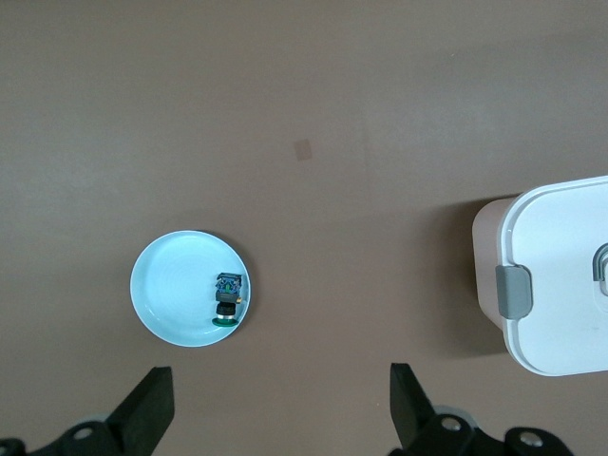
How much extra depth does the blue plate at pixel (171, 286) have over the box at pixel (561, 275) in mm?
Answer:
159 mm.
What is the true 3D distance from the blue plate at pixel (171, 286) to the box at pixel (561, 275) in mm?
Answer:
534 mm.
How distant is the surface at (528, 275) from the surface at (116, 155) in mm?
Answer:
587 mm.
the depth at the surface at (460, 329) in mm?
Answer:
591 mm.
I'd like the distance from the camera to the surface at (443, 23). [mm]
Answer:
535 mm.
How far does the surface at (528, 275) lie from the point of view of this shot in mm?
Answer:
421 mm.
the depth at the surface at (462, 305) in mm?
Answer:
586 mm.
